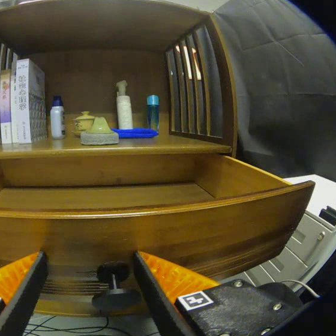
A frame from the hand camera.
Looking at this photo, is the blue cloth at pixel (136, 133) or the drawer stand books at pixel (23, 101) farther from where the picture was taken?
the blue cloth
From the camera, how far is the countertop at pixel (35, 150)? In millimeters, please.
268 millimeters
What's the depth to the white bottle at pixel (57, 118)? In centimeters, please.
44.2 centimeters
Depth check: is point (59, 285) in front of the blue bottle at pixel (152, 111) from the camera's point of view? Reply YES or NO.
YES
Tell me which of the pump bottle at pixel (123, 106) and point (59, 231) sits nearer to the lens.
point (59, 231)
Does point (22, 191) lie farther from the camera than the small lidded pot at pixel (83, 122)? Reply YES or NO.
NO
